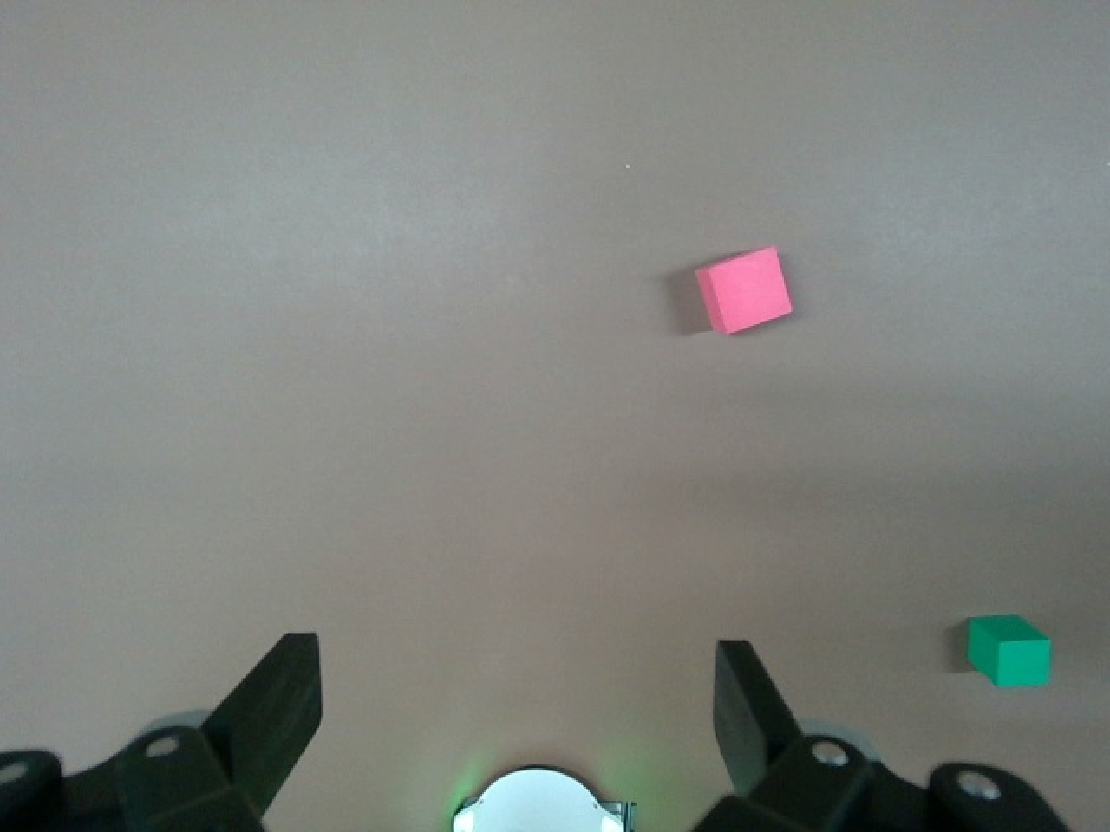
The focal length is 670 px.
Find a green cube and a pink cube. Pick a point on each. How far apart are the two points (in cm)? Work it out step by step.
Green cube: at (1008, 649), depth ≈ 64.3 cm
Pink cube: at (746, 293), depth ≈ 57.5 cm
Gap in the image plane ≈ 42.8 cm
Depth gap = 64.3 - 57.5 = 6.8 cm
Total distance = sqrt(gap in the image plane^2 + depth gap^2) = sqrt(42.8^2 + 6.8^2) = 43.3 cm
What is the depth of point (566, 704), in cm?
72.0
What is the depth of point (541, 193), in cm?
61.9
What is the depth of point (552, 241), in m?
0.627
